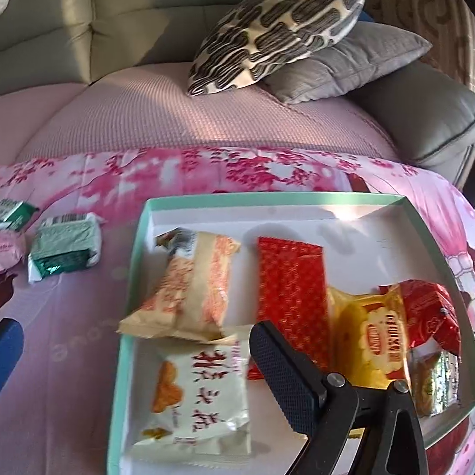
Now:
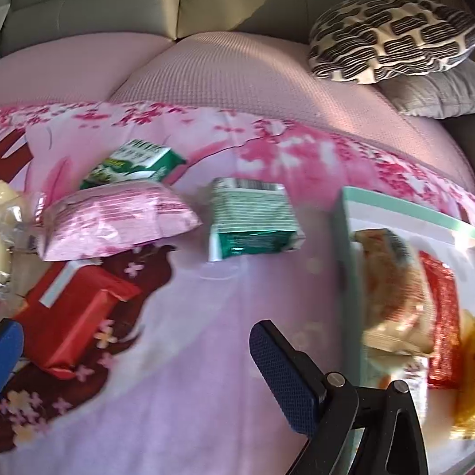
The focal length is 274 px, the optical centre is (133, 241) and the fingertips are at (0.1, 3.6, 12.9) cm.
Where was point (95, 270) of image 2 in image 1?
out of view
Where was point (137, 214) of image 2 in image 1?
out of view
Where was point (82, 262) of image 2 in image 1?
out of view
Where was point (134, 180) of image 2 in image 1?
out of view
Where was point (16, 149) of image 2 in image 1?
out of view
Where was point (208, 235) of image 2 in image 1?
[27, 262]
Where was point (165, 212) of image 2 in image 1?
[0, 251]
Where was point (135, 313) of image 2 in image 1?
out of view
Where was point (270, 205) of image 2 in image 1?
[73, 232]
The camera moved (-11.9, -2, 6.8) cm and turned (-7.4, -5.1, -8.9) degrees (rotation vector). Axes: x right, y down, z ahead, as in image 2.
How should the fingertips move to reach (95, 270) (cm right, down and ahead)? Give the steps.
Match in image 1: out of view, so can't triangulate
Estimated depth ≈ 16.2 cm
Right of the camera = (x - centre x) * depth / focal length = (95 - 133) * 16.2 / 274 = -2.2 cm
Down from the camera = (y - centre y) * depth / focal length = (270 - 241) * 16.2 / 274 = 1.7 cm
From the fingertips = (right, down, depth) - fingertips = (-2.2, 1.7, 16.2) - (0.1, 3.6, 12.9) = (-2.3, -1.9, 3.3) cm
Would the fingertips close on that exact spot? no
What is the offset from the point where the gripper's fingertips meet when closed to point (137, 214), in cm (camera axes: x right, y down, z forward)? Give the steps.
Match in image 1: out of view, so can't triangulate
Estimated depth ≈ 16.5 cm
Right of the camera = (x - centre x) * depth / focal length = (137 - 133) * 16.5 / 274 = 0.2 cm
Down from the camera = (y - centre y) * depth / focal length = (214 - 241) * 16.5 / 274 = -1.6 cm
From the fingertips = (right, down, depth) - fingertips = (0.2, -1.6, 16.5) - (0.1, 3.6, 12.9) = (0.1, -5.2, 3.6) cm
Would the fingertips close on that exact spot? no
